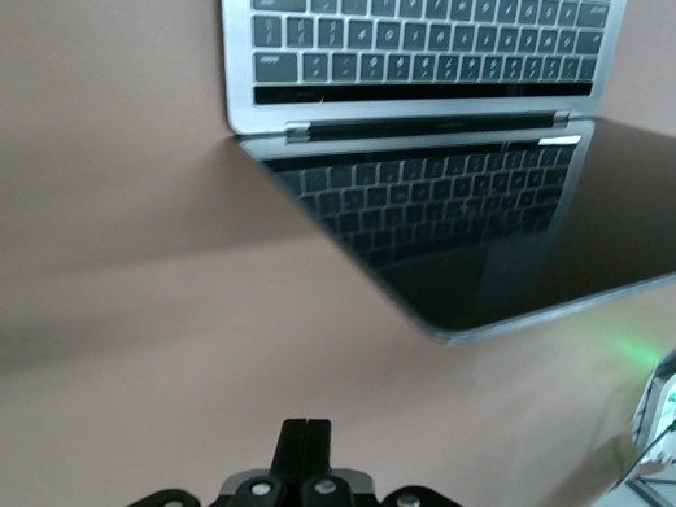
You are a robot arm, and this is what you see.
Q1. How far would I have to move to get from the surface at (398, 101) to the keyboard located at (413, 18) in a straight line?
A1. From the surface at (398, 101) to the keyboard located at (413, 18) it is 0.050 m.

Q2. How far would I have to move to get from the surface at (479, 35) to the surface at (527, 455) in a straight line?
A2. From the surface at (479, 35) to the surface at (527, 455) it is 0.502 m.

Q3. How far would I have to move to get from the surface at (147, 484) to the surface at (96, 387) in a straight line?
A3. From the surface at (147, 484) to the surface at (96, 387) it is 0.101 m.

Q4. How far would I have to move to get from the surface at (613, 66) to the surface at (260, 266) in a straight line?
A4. From the surface at (613, 66) to the surface at (260, 266) it is 0.328 m.

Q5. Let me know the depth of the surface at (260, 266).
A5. The camera sees the surface at (260, 266) at a depth of 0.339 m.

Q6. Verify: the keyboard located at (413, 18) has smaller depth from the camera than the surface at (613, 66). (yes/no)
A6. yes

